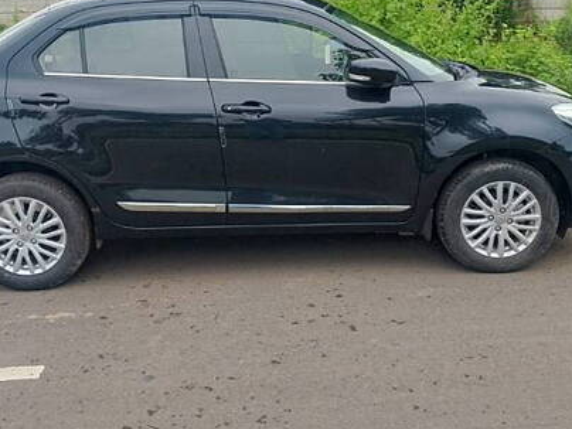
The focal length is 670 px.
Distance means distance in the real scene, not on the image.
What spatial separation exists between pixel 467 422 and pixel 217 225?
1.82 meters

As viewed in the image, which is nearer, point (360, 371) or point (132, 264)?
point (360, 371)

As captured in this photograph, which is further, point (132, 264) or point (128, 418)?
point (132, 264)

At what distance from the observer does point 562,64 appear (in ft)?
24.5

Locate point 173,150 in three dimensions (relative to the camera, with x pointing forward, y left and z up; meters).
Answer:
(3.74, 0.64, 0.36)

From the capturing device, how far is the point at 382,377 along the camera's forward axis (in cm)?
300

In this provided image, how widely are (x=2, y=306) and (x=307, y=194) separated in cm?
183

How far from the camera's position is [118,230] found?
3936 mm

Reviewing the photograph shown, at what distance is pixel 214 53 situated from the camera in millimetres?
3753

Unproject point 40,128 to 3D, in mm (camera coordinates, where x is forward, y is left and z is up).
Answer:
(3674, 1366, 481)

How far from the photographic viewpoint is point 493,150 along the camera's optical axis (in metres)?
3.84

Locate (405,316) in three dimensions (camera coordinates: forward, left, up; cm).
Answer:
(352, -62, -53)

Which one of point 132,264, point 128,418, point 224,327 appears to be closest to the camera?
point 128,418

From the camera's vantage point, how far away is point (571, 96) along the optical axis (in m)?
4.06

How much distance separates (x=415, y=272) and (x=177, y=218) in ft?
4.74

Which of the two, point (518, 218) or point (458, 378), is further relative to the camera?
point (518, 218)

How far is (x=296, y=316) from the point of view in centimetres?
356

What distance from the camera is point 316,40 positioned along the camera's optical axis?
151 inches

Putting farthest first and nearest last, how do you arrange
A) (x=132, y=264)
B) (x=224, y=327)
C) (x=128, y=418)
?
(x=132, y=264)
(x=224, y=327)
(x=128, y=418)

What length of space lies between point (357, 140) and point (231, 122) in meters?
0.72

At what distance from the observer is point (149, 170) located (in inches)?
149

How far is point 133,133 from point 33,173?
0.65 meters

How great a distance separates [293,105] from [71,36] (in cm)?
134
